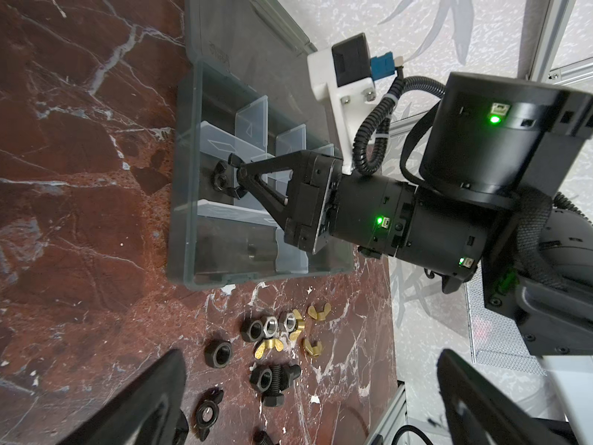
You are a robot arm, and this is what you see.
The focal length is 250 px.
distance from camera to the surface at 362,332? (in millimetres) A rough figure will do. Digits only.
549
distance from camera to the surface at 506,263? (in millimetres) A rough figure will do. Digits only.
139
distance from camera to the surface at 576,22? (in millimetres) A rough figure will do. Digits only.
414
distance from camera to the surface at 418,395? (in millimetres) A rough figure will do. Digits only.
703
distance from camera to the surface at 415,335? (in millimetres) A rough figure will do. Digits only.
718
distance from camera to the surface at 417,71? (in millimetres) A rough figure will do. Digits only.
561
